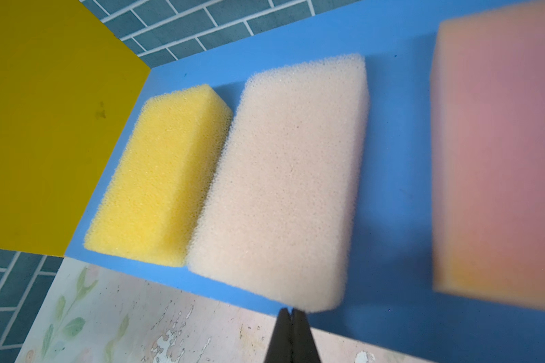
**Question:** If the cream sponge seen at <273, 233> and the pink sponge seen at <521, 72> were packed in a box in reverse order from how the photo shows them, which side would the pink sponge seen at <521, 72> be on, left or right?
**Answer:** Left.

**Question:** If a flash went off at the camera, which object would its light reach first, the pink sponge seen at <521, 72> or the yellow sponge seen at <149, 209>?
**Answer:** The pink sponge.

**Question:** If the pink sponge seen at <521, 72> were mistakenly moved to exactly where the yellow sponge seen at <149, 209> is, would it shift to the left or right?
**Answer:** Left.

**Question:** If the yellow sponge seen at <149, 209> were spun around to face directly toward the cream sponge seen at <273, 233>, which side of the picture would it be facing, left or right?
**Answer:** Right.

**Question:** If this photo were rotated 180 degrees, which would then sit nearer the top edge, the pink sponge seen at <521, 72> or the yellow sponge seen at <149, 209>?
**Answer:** The yellow sponge.

